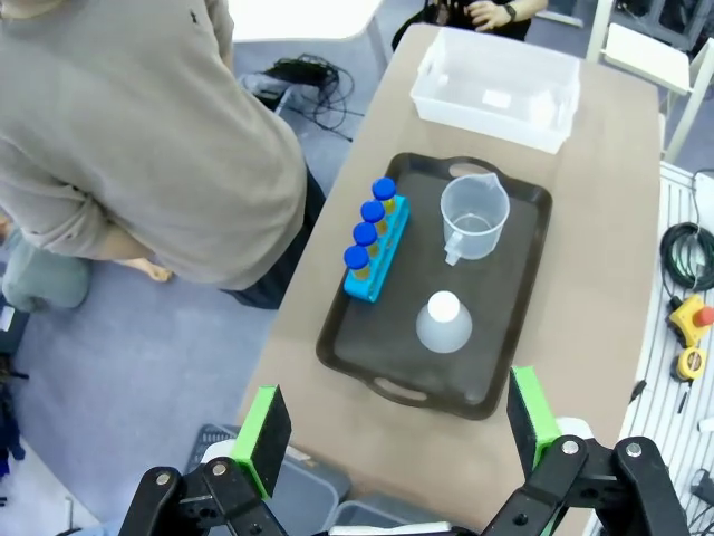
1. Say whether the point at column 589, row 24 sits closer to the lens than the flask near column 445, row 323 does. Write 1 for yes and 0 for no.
0
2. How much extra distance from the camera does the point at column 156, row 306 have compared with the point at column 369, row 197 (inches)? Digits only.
44.4
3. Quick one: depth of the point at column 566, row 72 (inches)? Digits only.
26.0
